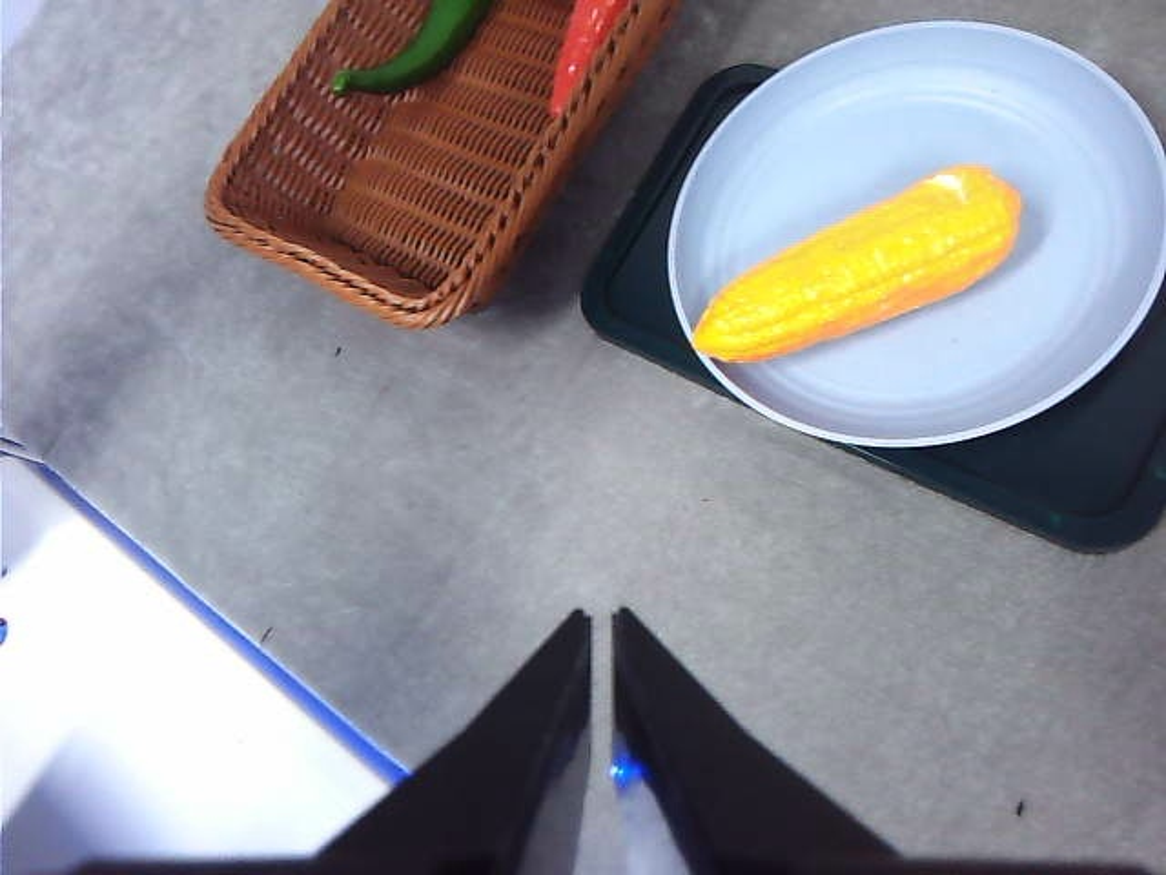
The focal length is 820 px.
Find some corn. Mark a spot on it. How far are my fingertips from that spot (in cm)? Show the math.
Where the fingertips would meet: at (604, 632), depth ≈ 12.3 cm
Corn: at (857, 268), depth ≈ 32.7 cm
Ahead = object depth - fingertip depth = 32.7 - 12.3 = 20.4 cm
Right of the fingertips ≈ 10.2 cm
Down from the fingertips ≈ -9.6 cm
Straight-line distance = sqrt(ahead^2 + right^2 + down^2) = sqrt(20.4^2 + 10.2^2 + (-9.6)^2) = 24.7 cm
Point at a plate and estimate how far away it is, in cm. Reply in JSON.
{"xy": [948, 374], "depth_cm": 34.4}
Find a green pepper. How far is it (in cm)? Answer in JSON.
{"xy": [405, 55], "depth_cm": 46.7}
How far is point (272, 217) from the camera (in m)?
0.467
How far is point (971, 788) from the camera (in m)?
0.301
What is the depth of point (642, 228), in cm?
42.3
